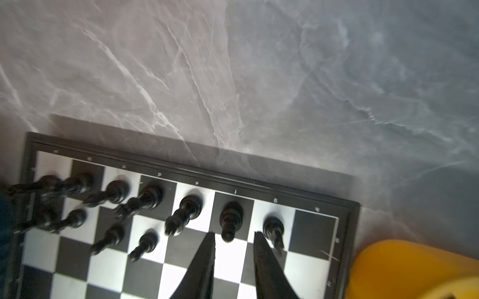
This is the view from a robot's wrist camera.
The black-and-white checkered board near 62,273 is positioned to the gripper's left.
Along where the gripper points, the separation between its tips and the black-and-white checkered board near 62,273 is 33 mm.
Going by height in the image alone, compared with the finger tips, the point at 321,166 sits higher.
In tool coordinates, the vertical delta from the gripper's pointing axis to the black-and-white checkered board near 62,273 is 91 mm down.
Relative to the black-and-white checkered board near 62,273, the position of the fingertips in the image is higher.
